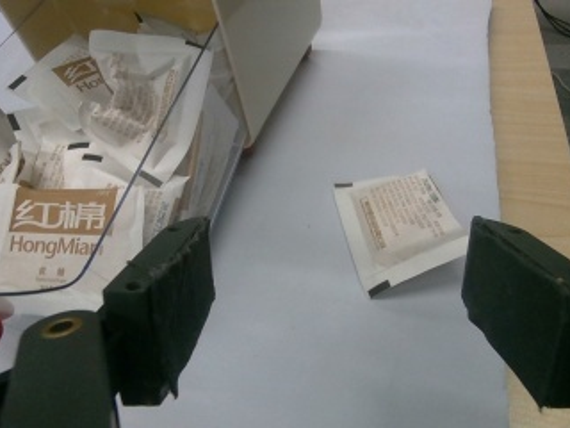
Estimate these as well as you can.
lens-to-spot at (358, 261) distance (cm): 17
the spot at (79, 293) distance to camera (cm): 14
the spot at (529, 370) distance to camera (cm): 7
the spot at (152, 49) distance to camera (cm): 16
